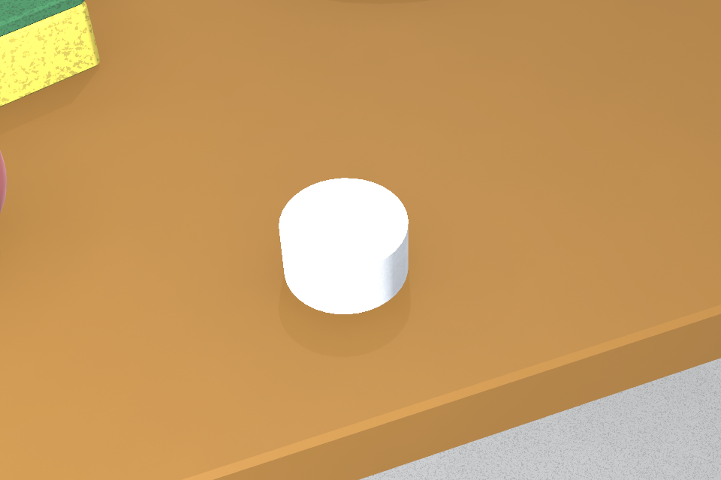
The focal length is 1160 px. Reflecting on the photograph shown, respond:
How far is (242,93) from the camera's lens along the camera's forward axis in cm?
45.2

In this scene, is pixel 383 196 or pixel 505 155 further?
pixel 505 155

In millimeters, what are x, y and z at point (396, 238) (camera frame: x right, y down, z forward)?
(12, -1, 367)

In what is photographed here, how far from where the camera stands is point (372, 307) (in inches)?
14.71

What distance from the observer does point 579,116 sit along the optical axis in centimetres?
43.7

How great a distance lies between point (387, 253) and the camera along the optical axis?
1.189 ft

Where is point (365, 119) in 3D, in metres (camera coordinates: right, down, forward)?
(0.002, -0.046, 0.439)

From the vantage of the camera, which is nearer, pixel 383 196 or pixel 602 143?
pixel 383 196

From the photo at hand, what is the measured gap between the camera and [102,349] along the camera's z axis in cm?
36.6

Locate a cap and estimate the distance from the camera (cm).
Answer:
(345,245), 36.5 cm

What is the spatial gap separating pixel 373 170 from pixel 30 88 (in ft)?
0.465

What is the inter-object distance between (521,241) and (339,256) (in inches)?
2.72

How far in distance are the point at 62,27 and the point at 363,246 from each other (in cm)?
16.3

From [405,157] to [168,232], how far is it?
3.57 inches

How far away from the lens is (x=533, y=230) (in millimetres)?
397

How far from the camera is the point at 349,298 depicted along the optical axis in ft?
1.205

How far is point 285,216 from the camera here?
0.375 m

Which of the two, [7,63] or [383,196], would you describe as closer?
[383,196]
